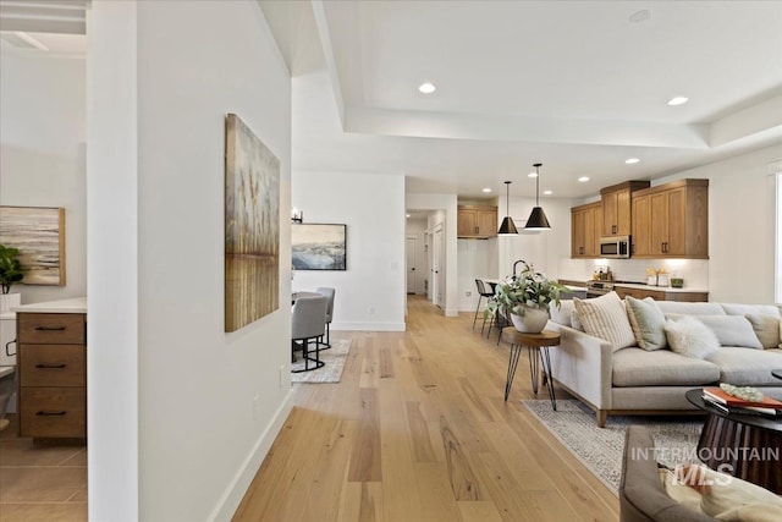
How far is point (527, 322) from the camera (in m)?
2.81
